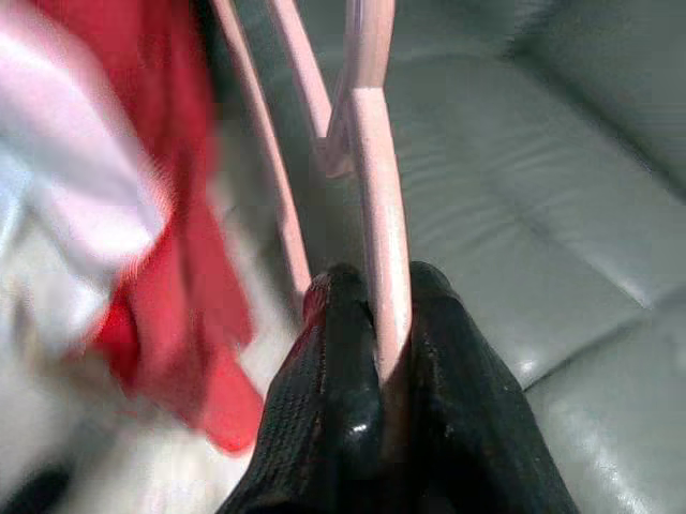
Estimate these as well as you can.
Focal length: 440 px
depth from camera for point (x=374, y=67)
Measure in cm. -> 7.5 centimeters
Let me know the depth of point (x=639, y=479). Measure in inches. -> 15.5 inches
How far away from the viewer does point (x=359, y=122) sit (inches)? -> 2.9 inches
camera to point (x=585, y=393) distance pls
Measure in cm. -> 43.4 centimeters
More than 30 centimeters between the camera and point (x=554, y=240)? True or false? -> true
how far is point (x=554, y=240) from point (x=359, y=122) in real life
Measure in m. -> 0.560 meters
